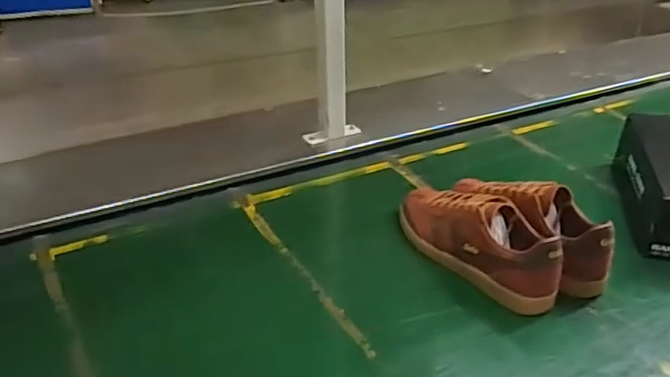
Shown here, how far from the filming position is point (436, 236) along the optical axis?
84.6 cm

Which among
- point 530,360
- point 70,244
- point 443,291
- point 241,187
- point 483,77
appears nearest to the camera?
point 530,360

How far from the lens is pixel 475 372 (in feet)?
2.20

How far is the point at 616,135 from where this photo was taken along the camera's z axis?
1.14 metres

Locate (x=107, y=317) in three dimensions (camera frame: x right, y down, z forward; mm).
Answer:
(-266, 152, 706)

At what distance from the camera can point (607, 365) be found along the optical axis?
685mm

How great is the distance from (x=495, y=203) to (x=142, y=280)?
0.48 meters

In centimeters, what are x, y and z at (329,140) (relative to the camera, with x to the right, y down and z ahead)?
(-0.9, -9.1, 114.1)

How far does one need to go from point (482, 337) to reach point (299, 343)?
8.93 inches

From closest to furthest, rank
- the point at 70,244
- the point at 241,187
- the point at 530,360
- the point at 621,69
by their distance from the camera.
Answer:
the point at 530,360, the point at 70,244, the point at 241,187, the point at 621,69

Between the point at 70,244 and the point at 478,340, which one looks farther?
the point at 70,244

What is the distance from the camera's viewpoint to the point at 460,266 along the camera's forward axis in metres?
0.81

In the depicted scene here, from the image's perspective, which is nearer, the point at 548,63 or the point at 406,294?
the point at 406,294

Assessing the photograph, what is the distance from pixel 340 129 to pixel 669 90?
938mm

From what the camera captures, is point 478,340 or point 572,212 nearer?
point 478,340

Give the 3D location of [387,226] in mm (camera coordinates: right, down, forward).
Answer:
(85, 60, 937)

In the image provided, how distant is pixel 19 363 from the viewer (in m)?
0.78

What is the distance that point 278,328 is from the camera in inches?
28.30

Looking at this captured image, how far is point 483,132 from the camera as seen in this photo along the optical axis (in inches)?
48.55

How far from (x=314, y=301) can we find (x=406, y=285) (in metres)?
0.14

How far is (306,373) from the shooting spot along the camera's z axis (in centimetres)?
67.8

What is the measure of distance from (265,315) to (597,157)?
755 millimetres

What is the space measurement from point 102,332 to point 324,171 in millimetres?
512
